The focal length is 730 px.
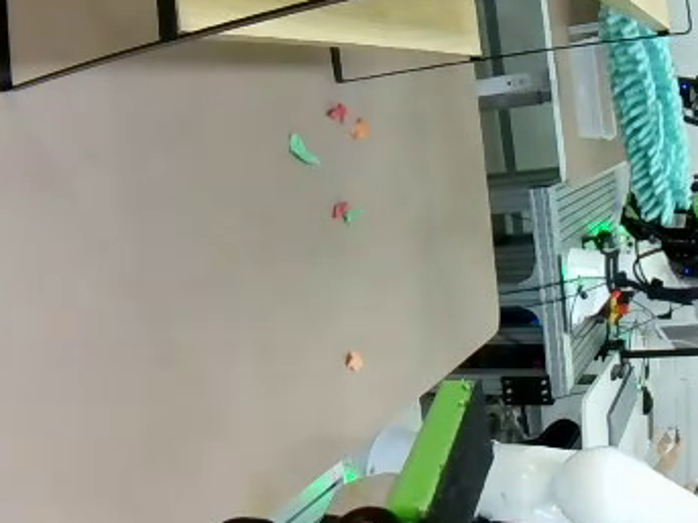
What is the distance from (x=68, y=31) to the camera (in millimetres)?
528

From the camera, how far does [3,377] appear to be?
17.67 inches

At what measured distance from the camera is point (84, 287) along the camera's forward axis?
538 mm

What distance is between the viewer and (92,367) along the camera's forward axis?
53.9 cm

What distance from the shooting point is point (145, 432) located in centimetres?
59.0

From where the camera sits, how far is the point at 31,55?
19.31 inches

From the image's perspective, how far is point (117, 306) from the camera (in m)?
0.57

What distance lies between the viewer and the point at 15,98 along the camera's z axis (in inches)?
18.69
